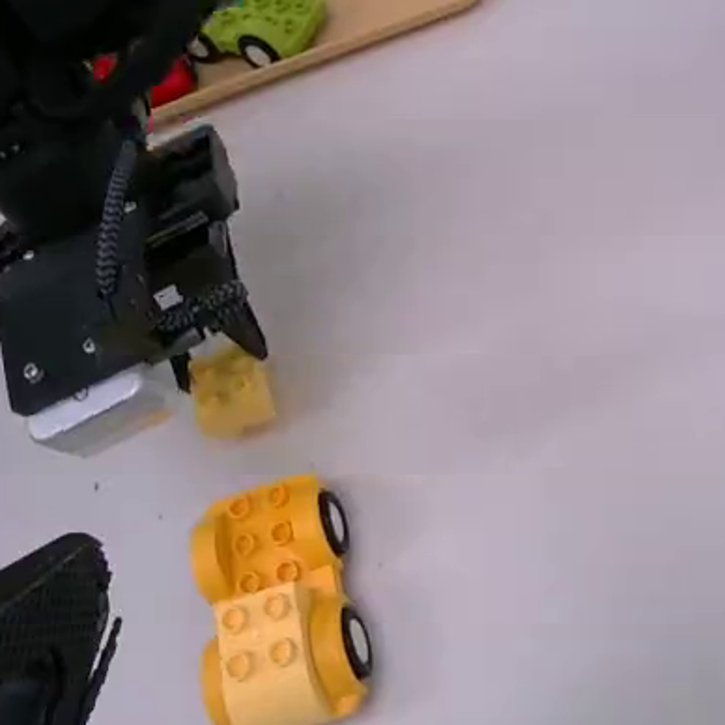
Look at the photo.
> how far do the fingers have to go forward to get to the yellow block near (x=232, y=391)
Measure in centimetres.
21.2 cm
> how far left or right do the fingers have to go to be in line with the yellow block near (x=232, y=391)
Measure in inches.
4.0 in to the left
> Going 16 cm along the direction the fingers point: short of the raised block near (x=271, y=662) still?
no
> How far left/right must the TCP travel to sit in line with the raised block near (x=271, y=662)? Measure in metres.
0.066 m to the left
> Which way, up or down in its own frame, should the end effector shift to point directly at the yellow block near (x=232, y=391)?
down
